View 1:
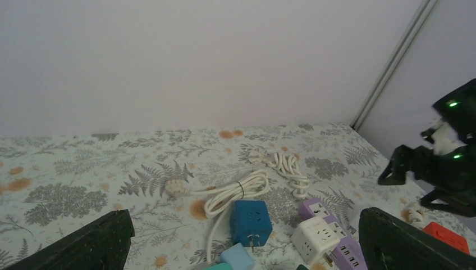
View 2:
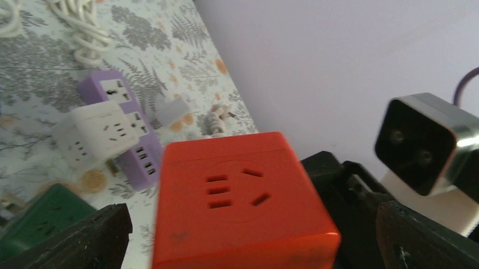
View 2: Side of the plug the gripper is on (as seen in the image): right
